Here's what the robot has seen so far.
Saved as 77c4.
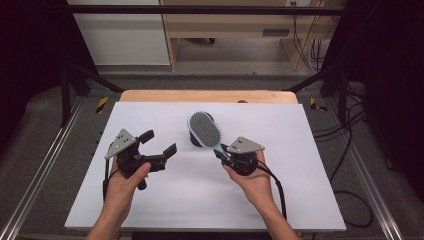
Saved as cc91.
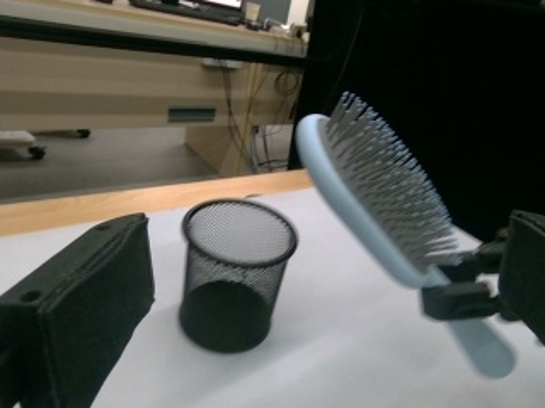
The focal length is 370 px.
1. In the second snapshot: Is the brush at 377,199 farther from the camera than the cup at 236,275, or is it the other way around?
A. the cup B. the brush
A. the cup
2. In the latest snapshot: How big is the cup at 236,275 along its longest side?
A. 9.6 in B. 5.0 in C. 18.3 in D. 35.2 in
B. 5.0 in
